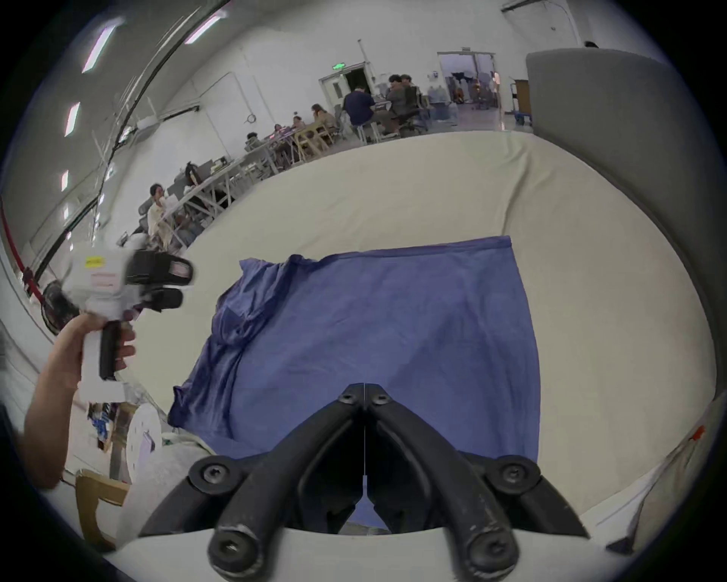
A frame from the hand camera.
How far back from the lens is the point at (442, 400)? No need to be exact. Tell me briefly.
The camera is separated from the point at (442, 400) by 0.2m.

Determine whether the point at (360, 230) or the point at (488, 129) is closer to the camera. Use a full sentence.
The nearer to the camera, of the point at (360, 230) and the point at (488, 129), is the point at (360, 230).

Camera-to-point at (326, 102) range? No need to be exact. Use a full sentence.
Relative to the camera, the point at (326, 102) sits at a depth of 4.8m.

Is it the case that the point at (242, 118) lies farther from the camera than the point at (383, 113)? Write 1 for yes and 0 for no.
1

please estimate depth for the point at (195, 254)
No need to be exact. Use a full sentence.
In camera coordinates, the point at (195, 254) has a depth of 0.8m.

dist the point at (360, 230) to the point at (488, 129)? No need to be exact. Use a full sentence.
The vector from the point at (360, 230) to the point at (488, 129) has a length of 4.6m.

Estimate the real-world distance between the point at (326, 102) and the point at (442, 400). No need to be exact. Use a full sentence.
The distance separating the point at (326, 102) and the point at (442, 400) is roughly 7.6m.

